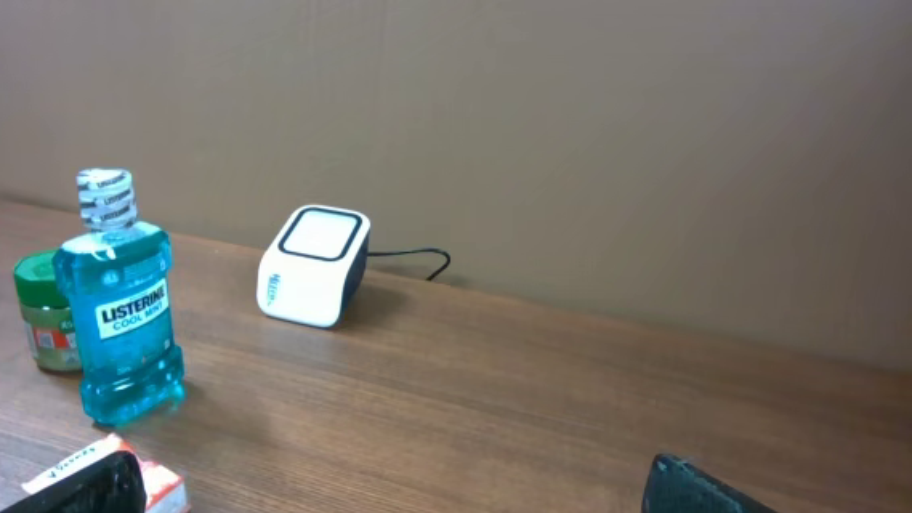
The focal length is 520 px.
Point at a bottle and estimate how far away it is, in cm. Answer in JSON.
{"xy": [112, 263], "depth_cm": 32.4}
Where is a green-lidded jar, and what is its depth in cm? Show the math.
Pixel: (44, 303)
Endpoints: (31, 256), (60, 371)
Apparent span = sqrt((60 - 31)^2 + (371 - 256)^2) = 119 px
Physical span: about 9.3 cm
Depth = focal length * physical span / apparent span = 520 * 9.3 / 119 = 40.6 cm
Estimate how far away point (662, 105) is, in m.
0.53
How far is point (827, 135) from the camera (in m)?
0.51
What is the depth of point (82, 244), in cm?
32.0
